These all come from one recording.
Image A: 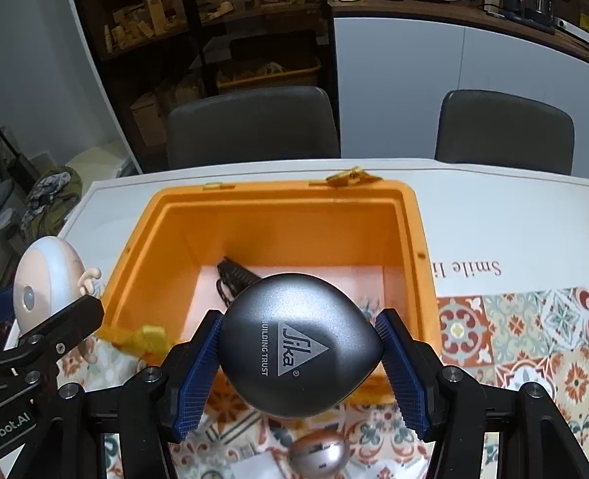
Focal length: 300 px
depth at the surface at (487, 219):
0.426 metres
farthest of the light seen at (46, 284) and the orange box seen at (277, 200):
The orange box
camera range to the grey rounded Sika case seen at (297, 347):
0.096 metres
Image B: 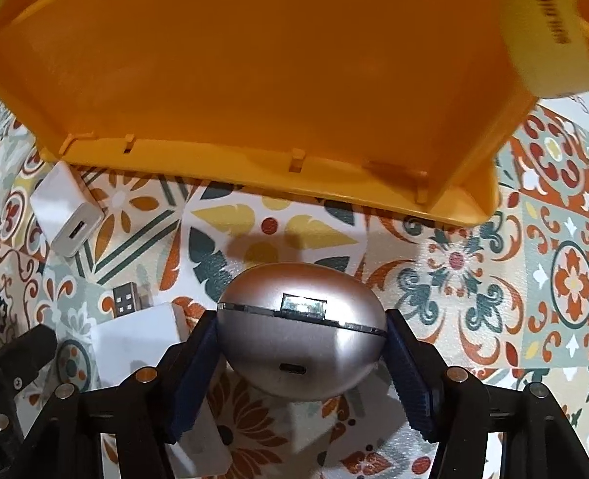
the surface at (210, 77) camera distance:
0.090 metres
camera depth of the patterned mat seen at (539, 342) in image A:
0.283 metres
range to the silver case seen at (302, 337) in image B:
0.095 metres
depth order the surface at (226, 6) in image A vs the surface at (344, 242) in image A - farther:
The surface at (226, 6) in image A
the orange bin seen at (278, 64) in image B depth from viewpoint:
0.080 metres
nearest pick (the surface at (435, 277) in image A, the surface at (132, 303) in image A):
The surface at (132, 303) in image A
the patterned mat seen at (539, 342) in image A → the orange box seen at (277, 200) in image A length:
0.390 metres
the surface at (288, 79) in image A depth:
0.929 metres
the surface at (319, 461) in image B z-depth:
0.104 metres
